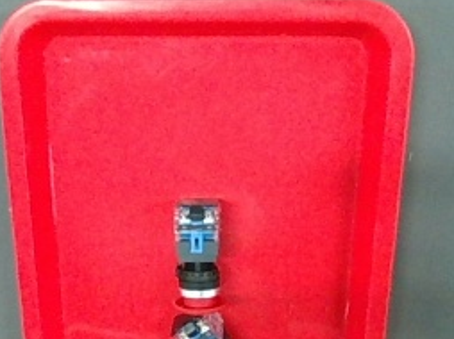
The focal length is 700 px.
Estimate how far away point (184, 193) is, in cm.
49.8
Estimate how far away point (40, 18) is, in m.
0.44
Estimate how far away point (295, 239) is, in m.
0.50
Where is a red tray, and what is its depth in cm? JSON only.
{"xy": [263, 106], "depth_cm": 47.1}
